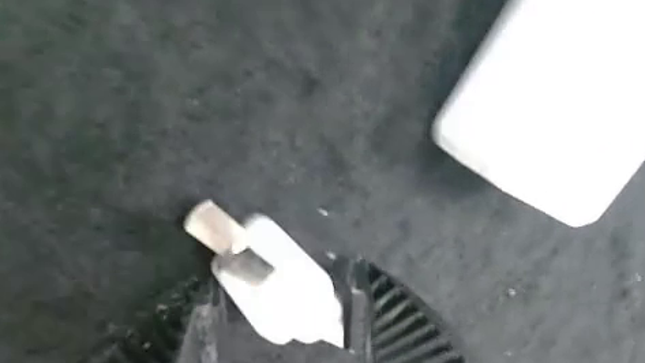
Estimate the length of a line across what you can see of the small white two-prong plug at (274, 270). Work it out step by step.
Actual size ≈ 1.6 cm
Edges: (238, 307), (299, 247)
Size in pixels = √((299 − 238)² + (307 − 247)²) = 86 px
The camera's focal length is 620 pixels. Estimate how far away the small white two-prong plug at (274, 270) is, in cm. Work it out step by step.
Distance = focal length × actual size ÷ size in pixels = 620 × 1.6 ÷ 86 = 11.5 cm
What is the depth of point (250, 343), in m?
0.13
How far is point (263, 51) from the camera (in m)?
0.10
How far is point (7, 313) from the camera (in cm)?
10.5
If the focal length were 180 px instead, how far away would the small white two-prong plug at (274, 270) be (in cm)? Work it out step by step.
Distance = focal length × actual size ÷ size in pixels = 180 × 1.6 ÷ 86 = 3.3 cm
